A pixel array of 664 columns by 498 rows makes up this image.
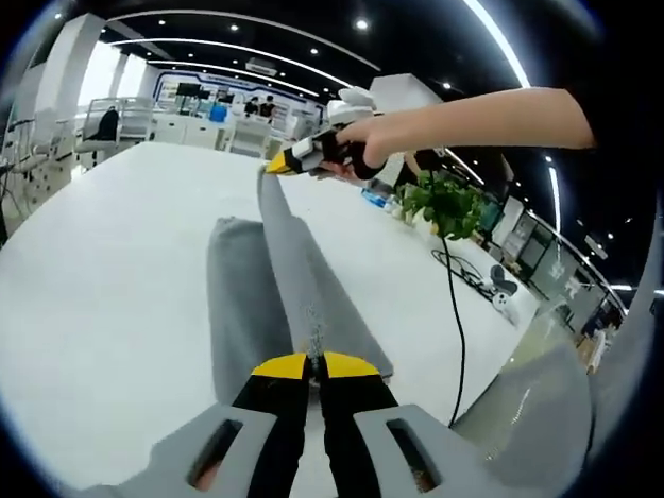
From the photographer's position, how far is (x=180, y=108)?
3853 mm

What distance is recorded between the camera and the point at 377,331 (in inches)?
11.93

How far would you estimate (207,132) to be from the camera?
81.57 inches

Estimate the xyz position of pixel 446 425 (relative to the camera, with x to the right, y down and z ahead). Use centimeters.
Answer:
(14.5, 21.6, 18.6)

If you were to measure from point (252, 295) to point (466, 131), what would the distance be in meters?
0.317

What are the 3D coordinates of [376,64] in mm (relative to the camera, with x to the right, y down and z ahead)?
(871, -3434, 3078)

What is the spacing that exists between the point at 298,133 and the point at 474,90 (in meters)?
3.047

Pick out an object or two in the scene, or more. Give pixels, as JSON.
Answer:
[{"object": "grey towel", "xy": [300, 274]}, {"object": "white table", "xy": [98, 269]}]

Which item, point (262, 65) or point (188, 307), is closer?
point (188, 307)

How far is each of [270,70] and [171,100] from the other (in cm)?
275.3

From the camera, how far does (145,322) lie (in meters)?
0.160

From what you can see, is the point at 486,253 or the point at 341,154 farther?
the point at 486,253

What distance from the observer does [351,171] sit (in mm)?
313

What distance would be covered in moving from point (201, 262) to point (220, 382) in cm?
17.7

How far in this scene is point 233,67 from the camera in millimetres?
4136

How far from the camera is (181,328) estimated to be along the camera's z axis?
18.0 cm

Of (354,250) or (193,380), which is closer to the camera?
(193,380)

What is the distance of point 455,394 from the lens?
0.773 feet
